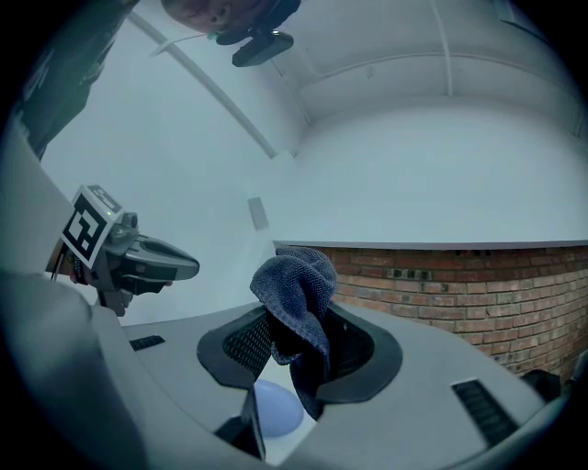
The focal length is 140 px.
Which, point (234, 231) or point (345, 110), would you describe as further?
point (345, 110)

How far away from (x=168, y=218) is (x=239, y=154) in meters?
0.642

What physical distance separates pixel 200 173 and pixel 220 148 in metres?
0.235

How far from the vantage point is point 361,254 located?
2.424ft

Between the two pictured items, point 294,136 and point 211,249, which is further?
point 294,136

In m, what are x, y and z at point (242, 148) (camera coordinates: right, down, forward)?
(-0.403, -0.628, 0.901)

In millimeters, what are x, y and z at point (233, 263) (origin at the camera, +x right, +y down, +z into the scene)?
(-419, 210, 872)

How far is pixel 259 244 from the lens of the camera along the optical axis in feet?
3.091

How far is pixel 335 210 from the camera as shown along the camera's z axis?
78.4cm

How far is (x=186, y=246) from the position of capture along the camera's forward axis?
0.631 m

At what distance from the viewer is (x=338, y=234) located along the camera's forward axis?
27.96 inches

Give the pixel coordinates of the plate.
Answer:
[276,408]

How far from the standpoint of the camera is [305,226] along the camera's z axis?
858mm

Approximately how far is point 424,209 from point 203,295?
4.099 feet

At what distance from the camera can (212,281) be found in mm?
743

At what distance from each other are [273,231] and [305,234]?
0.839 ft

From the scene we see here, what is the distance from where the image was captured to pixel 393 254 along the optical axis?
639 mm

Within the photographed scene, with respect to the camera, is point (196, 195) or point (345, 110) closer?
point (196, 195)

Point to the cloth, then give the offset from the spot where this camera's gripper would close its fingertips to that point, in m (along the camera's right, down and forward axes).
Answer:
[299,297], offset (0.009, -0.010, -0.021)
